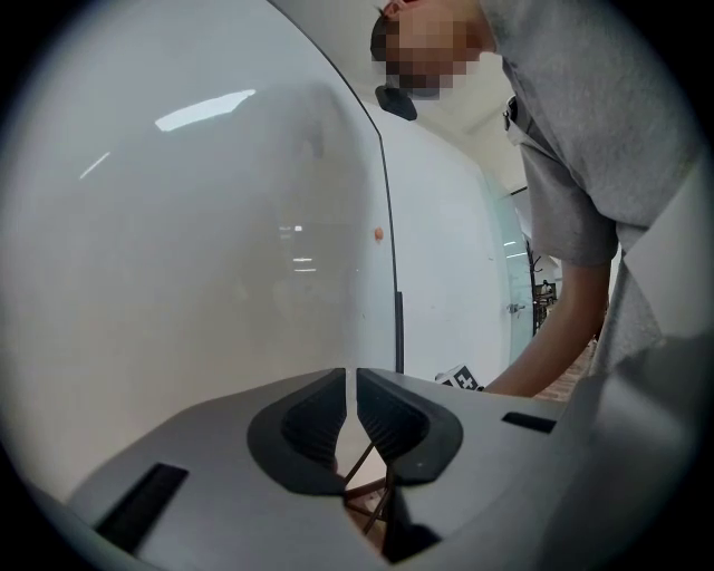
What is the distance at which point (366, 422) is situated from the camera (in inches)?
3.57
